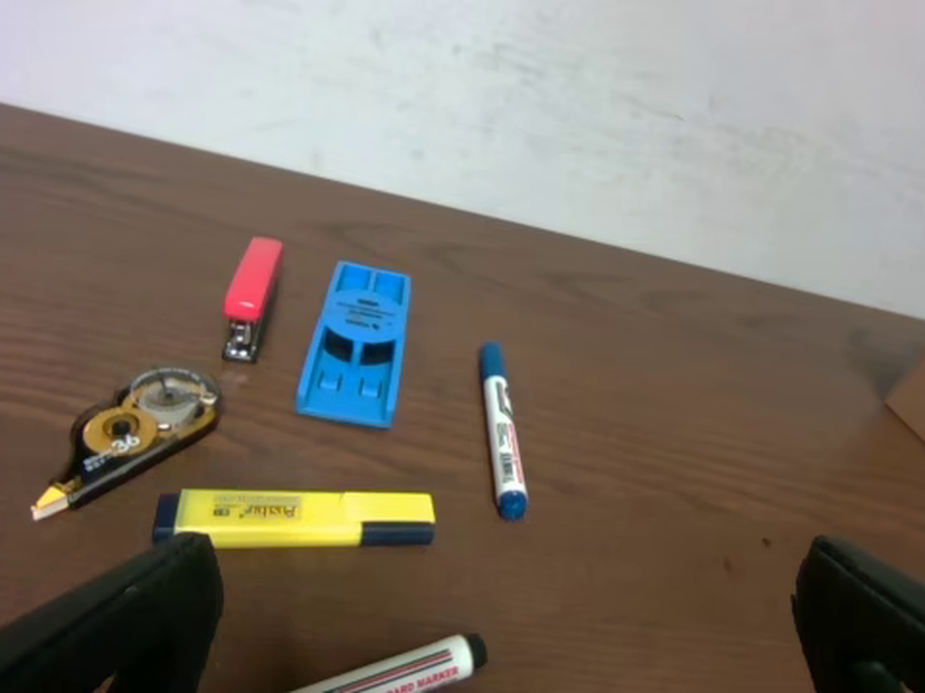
Input: how far the white marker at 502,430 from gripper fingers
Report lengths in centimetres.
Output: 25.6 cm
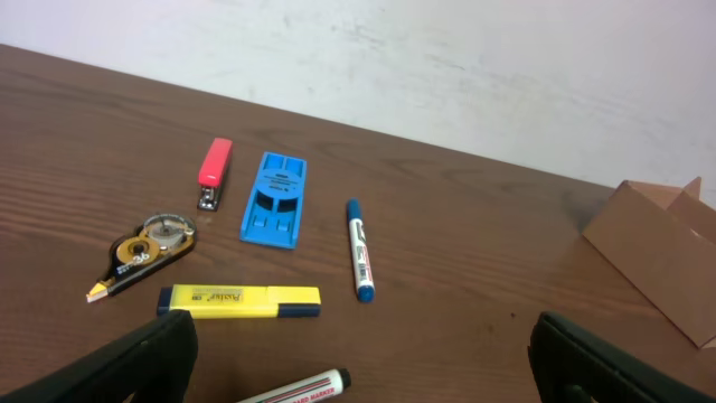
Input: how far the whiteboard marker at 359,250 from gripper fingers
Report lengths in centimetres.
Output: 25.6 cm
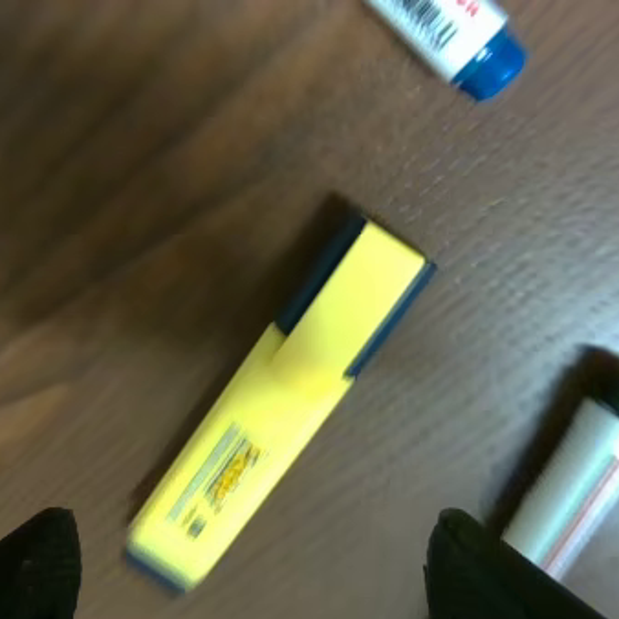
Input: how far the lid at 493,66 from gripper fingers
Report lengths in centimetres.
Output: 10.4 cm
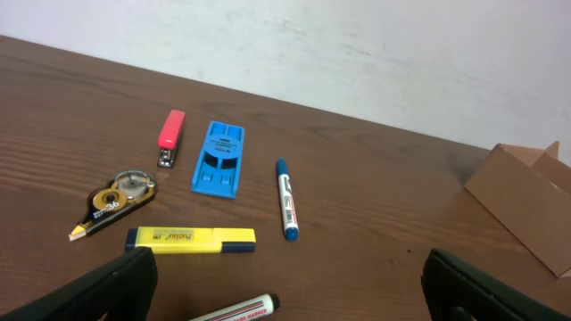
Input: how far the white marker at 286,197 from gripper fingers
Report lengths in centimetres.
Output: 25.8 cm
